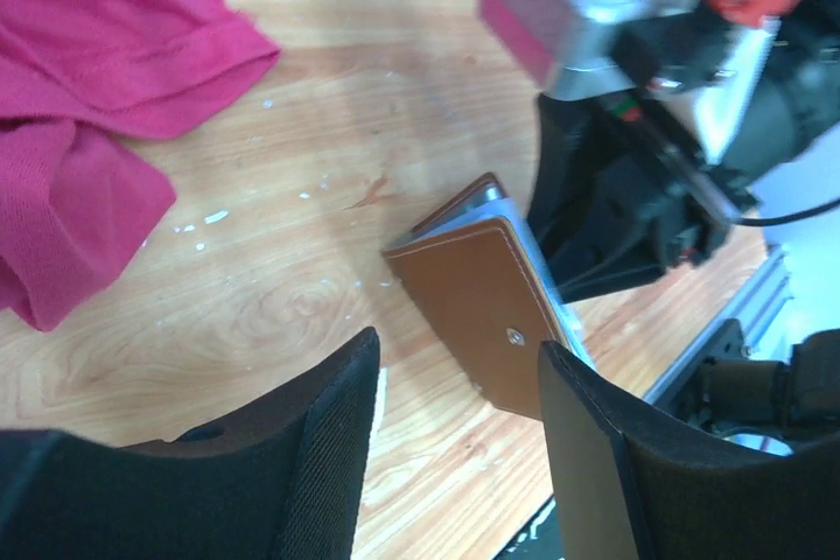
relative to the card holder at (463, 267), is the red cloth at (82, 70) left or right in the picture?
left

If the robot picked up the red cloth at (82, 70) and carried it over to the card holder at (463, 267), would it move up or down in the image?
down

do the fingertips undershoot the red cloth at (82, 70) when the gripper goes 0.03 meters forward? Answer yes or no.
yes

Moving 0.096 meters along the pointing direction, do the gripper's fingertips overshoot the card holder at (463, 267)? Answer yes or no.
yes

